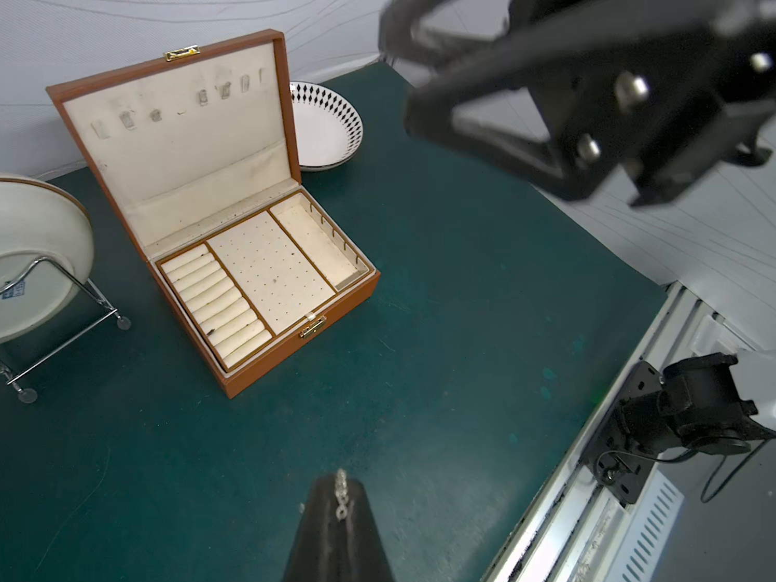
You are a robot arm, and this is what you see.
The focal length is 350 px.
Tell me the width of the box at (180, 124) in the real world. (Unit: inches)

9.2in

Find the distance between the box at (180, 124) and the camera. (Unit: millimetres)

370mm

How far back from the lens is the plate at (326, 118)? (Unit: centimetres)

64.8cm

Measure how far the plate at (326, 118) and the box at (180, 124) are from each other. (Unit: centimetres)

34.4cm

